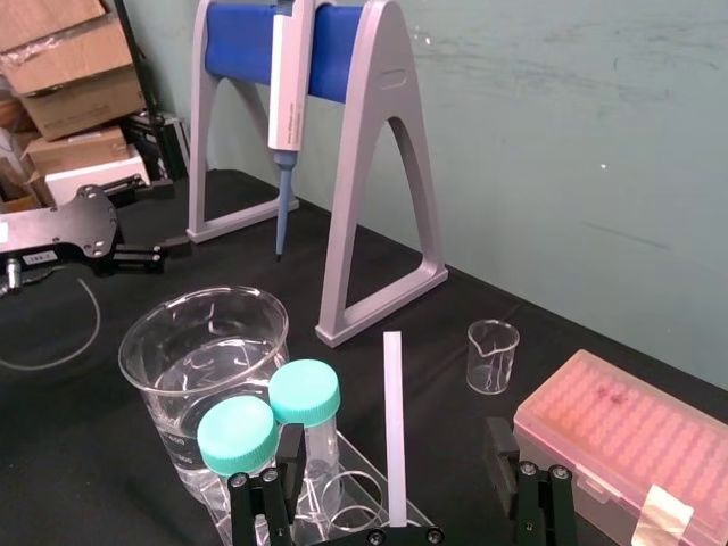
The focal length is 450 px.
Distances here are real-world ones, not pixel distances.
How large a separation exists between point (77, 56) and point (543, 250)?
5.100ft

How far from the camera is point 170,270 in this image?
1.767 ft

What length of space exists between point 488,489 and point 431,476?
0.04m

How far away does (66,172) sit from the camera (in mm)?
1490

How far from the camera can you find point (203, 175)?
21.83 inches

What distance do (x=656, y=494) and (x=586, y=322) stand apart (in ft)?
1.76

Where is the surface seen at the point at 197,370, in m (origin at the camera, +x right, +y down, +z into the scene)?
(-0.110, 0.058, 0.287)

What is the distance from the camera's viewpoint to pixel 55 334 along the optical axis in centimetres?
44.7

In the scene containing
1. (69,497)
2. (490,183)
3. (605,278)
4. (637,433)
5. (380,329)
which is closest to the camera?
(637,433)

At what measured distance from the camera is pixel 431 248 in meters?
0.47

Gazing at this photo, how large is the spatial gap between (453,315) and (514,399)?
11.5 cm

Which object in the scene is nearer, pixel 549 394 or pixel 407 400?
pixel 549 394

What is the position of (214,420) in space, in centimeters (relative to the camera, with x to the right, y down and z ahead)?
(-6.9, 6.3, 19.9)

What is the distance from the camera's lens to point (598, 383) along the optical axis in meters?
0.30

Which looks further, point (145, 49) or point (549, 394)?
point (145, 49)

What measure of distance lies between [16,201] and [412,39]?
1.69 m

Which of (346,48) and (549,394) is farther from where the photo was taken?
(346,48)

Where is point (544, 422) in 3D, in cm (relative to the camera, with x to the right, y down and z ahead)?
(10.9, 8.8, 27.6)

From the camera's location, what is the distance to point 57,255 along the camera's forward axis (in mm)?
352

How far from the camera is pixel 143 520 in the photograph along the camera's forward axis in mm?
288

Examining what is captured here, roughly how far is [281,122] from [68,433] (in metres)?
0.30

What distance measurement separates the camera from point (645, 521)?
0.781 feet

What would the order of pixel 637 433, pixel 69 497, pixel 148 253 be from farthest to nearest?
pixel 148 253, pixel 69 497, pixel 637 433
